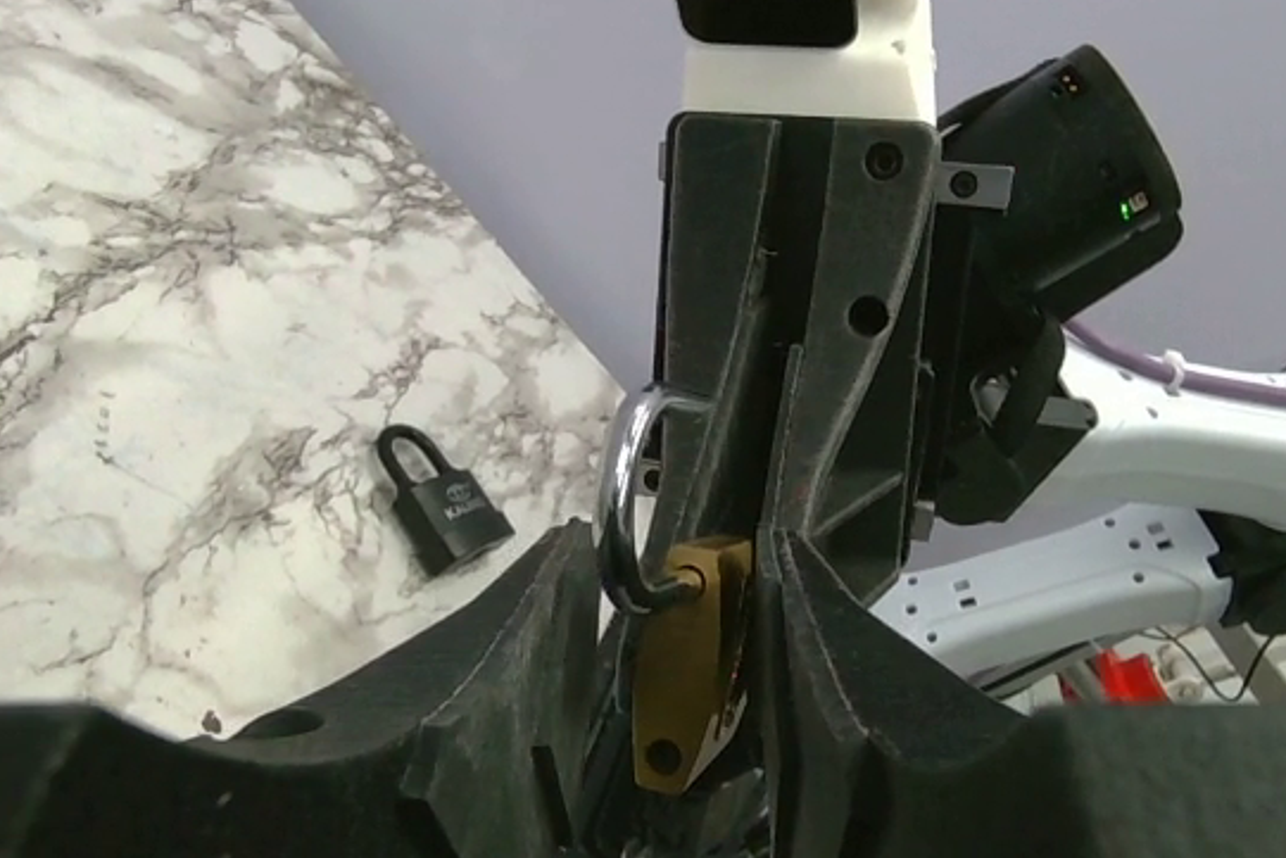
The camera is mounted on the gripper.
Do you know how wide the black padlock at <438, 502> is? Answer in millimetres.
Approx. 44 mm
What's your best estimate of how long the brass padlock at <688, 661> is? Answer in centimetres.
Approx. 3.7 cm
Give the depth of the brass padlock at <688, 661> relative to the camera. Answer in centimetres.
Approx. 13.9 cm
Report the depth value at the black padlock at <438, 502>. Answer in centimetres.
Approx. 50.3 cm
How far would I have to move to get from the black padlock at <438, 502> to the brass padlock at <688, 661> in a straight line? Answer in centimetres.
Approx. 39.2 cm
